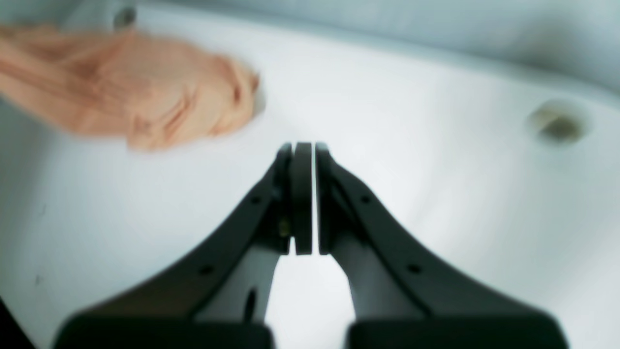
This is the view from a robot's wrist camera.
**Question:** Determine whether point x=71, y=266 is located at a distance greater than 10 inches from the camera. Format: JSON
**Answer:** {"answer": true}

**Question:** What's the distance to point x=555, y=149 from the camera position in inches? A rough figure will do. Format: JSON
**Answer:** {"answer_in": 13}

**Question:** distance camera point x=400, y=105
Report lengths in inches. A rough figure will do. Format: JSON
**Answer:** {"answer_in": 16}

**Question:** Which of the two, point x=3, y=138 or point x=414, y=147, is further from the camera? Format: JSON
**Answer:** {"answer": "point x=3, y=138"}

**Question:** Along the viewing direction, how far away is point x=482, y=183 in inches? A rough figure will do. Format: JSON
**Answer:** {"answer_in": 13}

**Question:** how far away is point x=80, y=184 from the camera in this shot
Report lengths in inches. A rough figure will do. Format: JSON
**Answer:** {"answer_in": 18}

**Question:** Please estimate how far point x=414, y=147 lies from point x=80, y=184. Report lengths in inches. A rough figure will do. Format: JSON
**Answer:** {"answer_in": 22}

